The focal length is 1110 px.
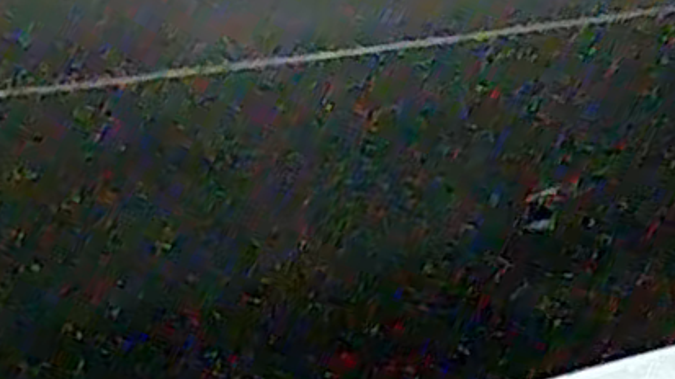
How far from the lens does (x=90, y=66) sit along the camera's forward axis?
397 millimetres

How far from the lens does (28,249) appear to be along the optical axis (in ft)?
1.412

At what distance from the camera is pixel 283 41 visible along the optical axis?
405 mm

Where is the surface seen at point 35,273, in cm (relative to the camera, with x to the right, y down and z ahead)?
(-11.5, 3.2, 43.3)

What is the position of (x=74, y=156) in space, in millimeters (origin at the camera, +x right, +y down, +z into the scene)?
(-96, -12, 414)

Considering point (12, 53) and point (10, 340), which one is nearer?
point (12, 53)

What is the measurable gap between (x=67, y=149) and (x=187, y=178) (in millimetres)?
45

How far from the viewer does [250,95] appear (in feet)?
1.370

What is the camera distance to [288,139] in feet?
1.402

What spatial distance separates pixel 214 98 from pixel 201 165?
27 mm

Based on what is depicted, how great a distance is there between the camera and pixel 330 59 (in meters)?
0.410

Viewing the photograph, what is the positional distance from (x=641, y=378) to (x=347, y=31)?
15.9 centimetres

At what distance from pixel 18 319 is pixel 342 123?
0.147 m

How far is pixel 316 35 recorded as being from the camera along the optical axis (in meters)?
0.404

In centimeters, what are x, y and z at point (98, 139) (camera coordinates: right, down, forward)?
(-8.7, -1.8, 41.4)

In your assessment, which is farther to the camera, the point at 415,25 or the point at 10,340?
the point at 10,340

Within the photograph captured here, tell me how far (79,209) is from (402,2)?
145mm

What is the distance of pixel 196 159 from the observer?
1.388 ft

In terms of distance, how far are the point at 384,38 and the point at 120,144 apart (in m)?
0.105

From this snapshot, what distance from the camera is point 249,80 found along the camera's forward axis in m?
0.414
